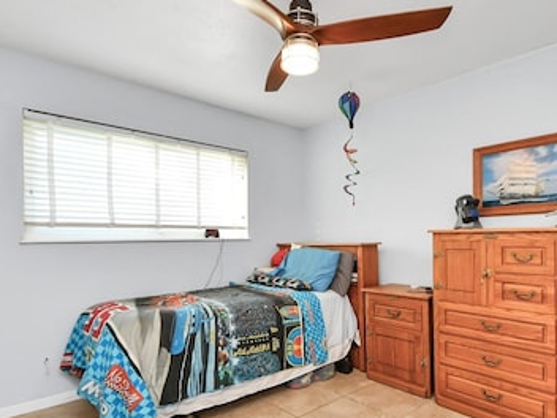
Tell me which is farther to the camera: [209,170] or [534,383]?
[209,170]

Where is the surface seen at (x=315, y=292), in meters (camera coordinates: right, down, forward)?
(0.35, 0.75, 3.10)

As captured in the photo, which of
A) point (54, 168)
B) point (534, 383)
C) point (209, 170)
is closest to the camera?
point (534, 383)

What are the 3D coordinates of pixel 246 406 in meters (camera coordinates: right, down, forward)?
(-0.22, 1.48, 2.61)

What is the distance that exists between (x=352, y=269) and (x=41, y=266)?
98.9 inches

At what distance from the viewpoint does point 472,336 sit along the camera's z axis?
2.31 m

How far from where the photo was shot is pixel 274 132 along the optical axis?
4334 mm

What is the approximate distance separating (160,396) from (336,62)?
8.60 ft

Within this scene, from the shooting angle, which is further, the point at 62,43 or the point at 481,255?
the point at 62,43

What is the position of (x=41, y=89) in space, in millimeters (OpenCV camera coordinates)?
(-1750, -874, 2965)

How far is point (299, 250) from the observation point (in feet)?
11.9

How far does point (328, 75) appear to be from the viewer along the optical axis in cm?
305

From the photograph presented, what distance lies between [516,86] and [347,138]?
1.68 meters

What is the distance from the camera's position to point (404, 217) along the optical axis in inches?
133

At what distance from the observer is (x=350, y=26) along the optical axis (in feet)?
5.87

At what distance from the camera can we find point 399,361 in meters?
2.77

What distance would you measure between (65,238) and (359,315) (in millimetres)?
2547

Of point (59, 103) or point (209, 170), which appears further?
point (209, 170)

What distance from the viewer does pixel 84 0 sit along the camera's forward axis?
226 centimetres

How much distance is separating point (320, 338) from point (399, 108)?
2274 mm

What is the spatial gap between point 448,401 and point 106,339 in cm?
231

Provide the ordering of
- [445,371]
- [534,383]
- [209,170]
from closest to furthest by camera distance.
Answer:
[534,383] → [445,371] → [209,170]

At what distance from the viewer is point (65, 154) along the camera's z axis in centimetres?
303
